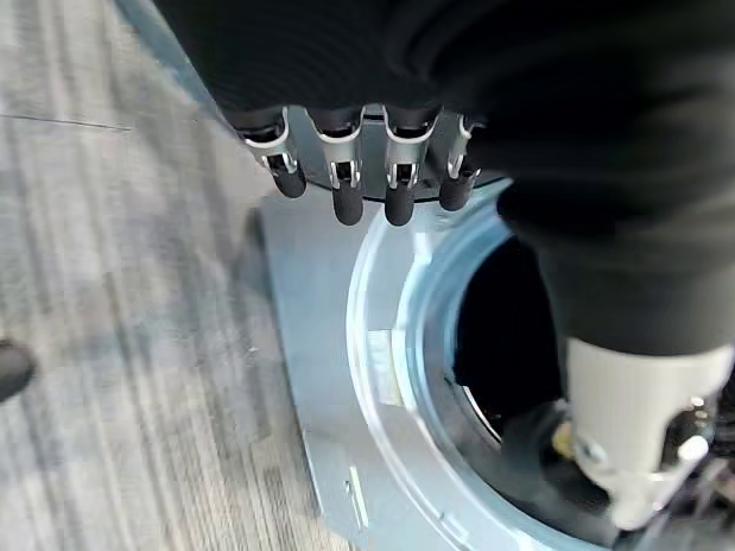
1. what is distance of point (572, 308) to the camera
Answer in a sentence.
Measured from the camera, point (572, 308) is 7.3 cm away.
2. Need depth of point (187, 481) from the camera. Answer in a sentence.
Point (187, 481) has a depth from the camera of 47.1 cm.
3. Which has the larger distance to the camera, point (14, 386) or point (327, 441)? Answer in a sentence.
In this photo, of point (14, 386) and point (327, 441), the more distant one is point (327, 441).
